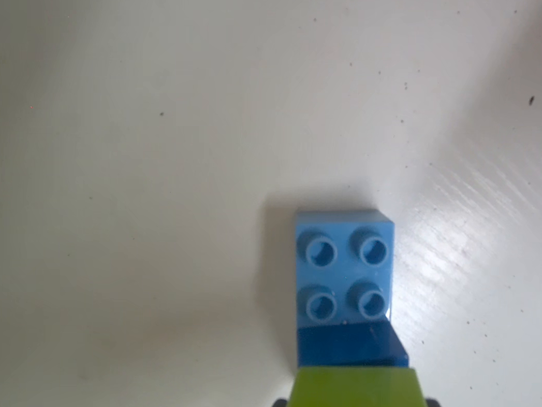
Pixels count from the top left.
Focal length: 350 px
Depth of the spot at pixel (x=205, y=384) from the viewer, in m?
Approx. 0.134 m.
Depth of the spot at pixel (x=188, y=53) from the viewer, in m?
Approx. 0.116 m.
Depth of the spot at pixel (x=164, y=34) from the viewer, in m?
Approx. 0.116 m.
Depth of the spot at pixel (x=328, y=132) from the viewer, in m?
Approx. 0.117 m.
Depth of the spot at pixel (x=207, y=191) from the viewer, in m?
Approx. 0.123 m.
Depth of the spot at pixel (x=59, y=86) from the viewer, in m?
Approx. 0.121 m.
